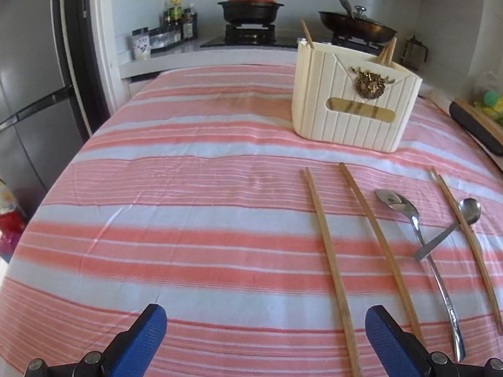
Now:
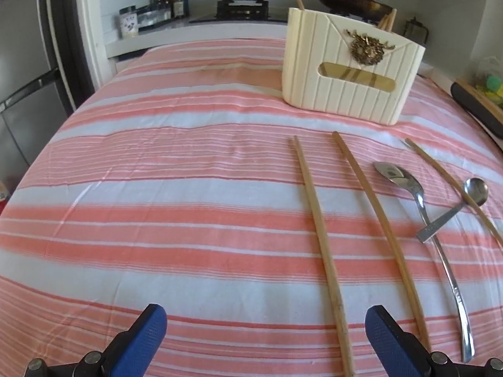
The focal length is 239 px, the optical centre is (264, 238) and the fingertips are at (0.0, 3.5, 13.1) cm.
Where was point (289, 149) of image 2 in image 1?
[301, 180]
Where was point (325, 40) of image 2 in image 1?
[332, 77]
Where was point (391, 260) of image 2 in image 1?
[390, 276]
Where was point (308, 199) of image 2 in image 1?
[319, 224]
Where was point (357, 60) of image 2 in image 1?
[361, 95]
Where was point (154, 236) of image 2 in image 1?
[189, 257]
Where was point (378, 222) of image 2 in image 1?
[379, 243]
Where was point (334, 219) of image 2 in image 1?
[341, 242]
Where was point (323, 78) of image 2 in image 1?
[330, 112]
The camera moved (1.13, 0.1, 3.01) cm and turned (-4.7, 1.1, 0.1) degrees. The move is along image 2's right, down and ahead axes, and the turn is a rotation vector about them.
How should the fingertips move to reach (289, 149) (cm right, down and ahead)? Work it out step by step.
Match in image 1: (301, 180)
Lens distortion: too large to triangulate
Estimated depth ≈ 20.5 cm
Right of the camera ≈ 2.3 cm
Down from the camera ≈ -8.0 cm
Offset = (right, down, depth) − fingertips = (2.3, -8.0, 20.5) − (0.0, 3.5, 13.1) = (2.3, -11.5, 7.4) cm
Between the fingers? no
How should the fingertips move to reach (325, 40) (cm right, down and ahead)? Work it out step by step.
Match in image 1: (332, 77)
Lens distortion: too large to triangulate
Estimated depth ≈ 17.6 cm
Right of the camera ≈ 6.3 cm
Down from the camera ≈ -20.4 cm
Offset = (right, down, depth) − fingertips = (6.3, -20.4, 17.6) − (0.0, 3.5, 13.1) = (6.3, -23.9, 4.5) cm
Between the fingers? no
